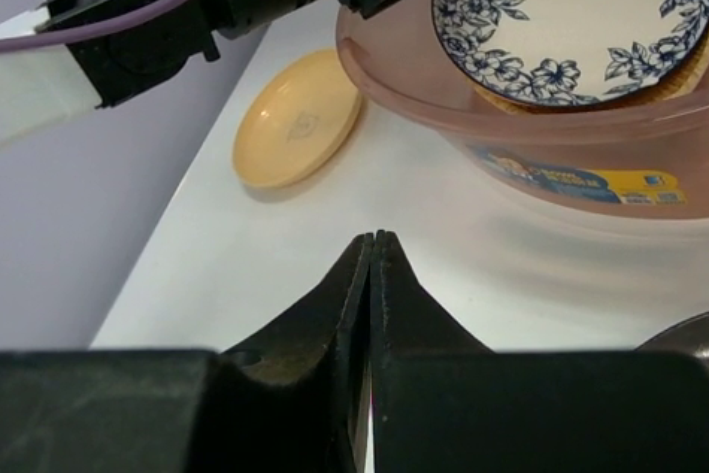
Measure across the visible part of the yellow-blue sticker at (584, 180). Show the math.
Real size ≈ 13.1 cm
Edges: (489, 168), (683, 193)
Size in the image = √((683 - 489)² + (193 - 168)²) = 196 px
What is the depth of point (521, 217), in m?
0.46
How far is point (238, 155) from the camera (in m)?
0.72
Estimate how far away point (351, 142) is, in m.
0.64
